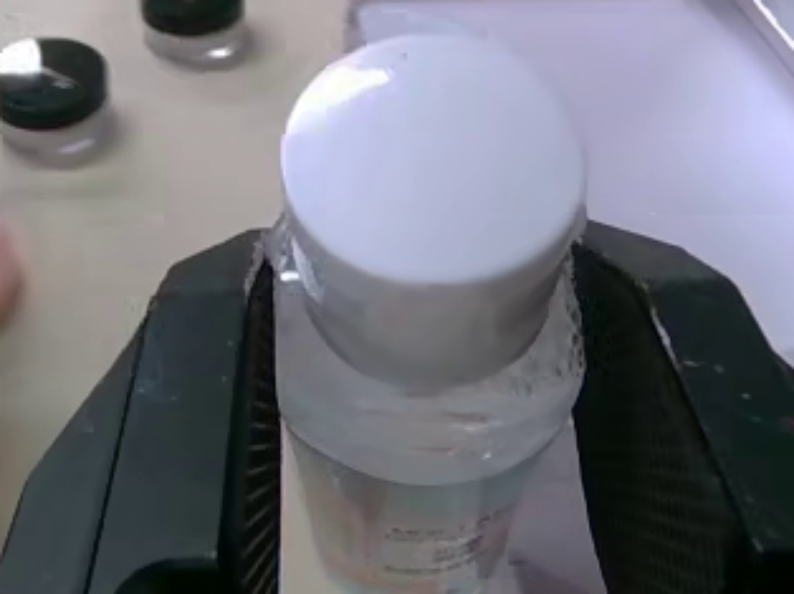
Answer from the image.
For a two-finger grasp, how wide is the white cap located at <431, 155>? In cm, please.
roughly 2.1 cm
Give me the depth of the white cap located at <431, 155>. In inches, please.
roughly 2.9 in
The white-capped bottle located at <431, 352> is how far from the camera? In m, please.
roughly 0.075 m
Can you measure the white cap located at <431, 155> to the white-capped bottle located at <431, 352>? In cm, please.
roughly 1.5 cm
